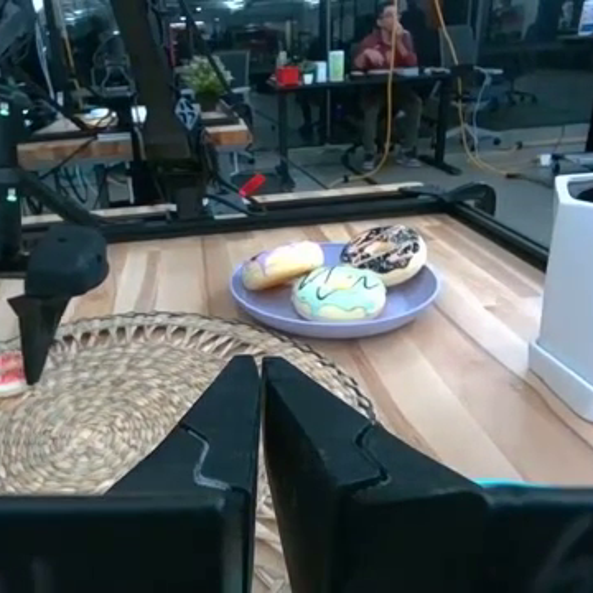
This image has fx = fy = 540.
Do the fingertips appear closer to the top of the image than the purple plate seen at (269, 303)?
no
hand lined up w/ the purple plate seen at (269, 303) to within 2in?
no
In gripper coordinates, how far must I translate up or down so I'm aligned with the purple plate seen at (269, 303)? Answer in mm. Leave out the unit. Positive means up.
-130
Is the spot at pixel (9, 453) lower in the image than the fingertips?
yes
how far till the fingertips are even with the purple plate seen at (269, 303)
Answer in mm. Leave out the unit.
383
